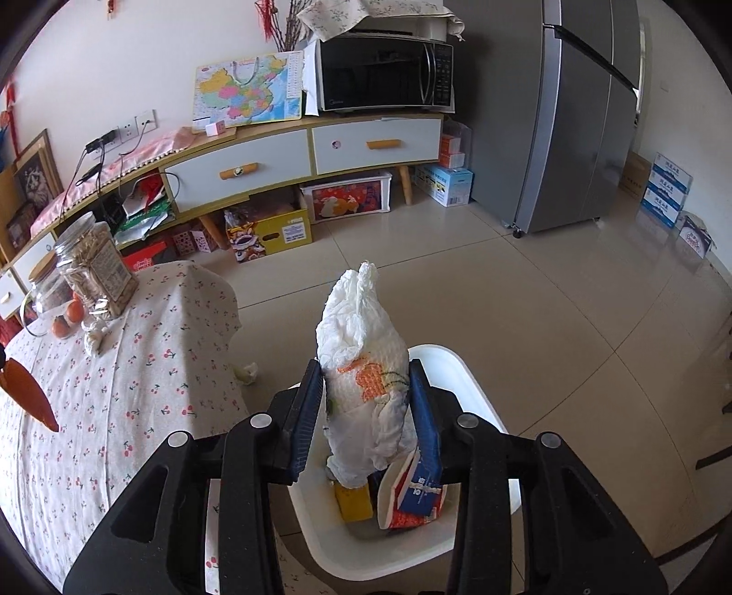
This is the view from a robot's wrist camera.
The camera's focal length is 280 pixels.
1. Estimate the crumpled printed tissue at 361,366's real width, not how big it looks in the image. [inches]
roughly 1.3 inches
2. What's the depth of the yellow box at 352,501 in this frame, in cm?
The depth is 35.9 centimeters.
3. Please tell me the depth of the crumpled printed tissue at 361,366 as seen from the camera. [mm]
104 millimeters from the camera.
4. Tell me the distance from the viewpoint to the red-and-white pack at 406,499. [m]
0.324 meters, roughly.
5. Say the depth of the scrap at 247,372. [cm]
About 56.4 centimeters.
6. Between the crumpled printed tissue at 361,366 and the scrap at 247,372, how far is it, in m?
I get 0.545 meters.
